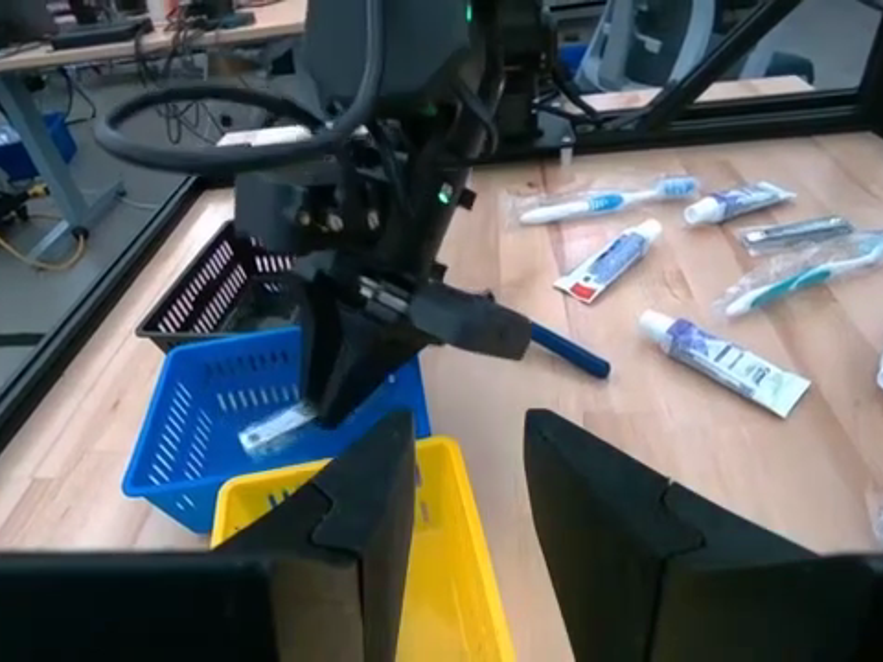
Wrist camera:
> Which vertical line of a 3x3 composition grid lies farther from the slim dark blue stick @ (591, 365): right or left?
Left
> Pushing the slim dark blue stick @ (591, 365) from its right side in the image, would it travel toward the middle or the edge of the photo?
The middle
